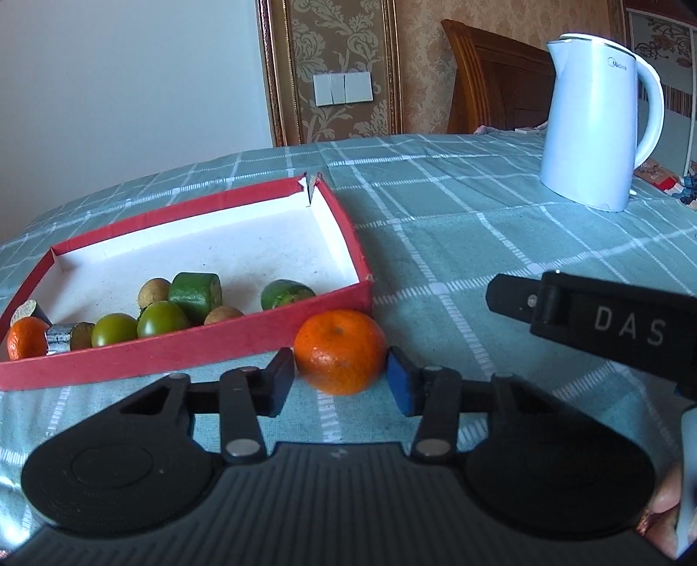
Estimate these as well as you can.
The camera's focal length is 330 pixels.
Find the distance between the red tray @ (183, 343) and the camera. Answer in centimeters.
15.0 cm.
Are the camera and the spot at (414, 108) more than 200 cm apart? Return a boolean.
False
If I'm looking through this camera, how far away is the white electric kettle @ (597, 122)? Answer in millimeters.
265 mm.
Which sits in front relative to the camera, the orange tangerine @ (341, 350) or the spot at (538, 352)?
The orange tangerine @ (341, 350).
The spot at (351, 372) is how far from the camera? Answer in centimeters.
13.4 cm.
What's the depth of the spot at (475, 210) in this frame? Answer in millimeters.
309 mm.
